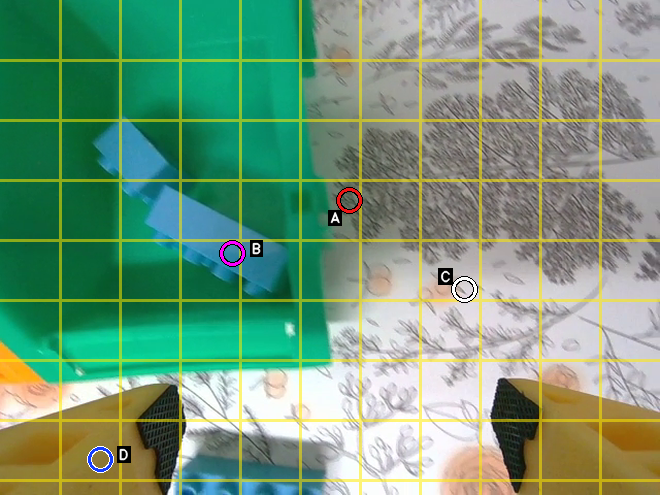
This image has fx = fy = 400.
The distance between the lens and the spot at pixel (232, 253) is 16.7 centimeters.
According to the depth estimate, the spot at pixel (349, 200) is 20.1 centimeters from the camera.
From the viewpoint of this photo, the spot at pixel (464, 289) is 19.0 centimeters away.
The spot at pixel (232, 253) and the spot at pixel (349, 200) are 6.5 centimeters apart.
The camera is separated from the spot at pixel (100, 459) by 6.3 centimeters.
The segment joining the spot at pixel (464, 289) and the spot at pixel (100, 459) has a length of 16.2 centimeters.
